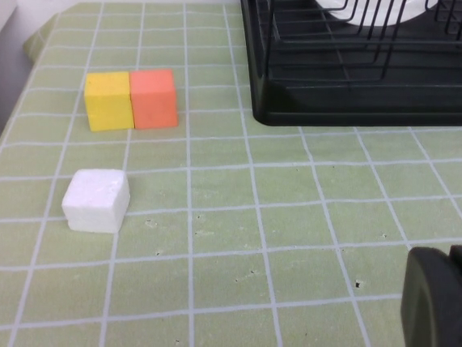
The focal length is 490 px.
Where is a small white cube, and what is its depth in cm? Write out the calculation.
Position in the image: (95, 200)
Edge pixels: (63, 198), (129, 202)
Size in pixels = √((129 − 63)² + (202 − 198)²) = 66 px
Actual size ≈ 4.3 cm
Depth = focal length × actual size / size in pixels = 490 × 4.3 / 66 = 31.9 cm
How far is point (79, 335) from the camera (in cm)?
27.5
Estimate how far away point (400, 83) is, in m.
0.44
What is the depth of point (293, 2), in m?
0.58
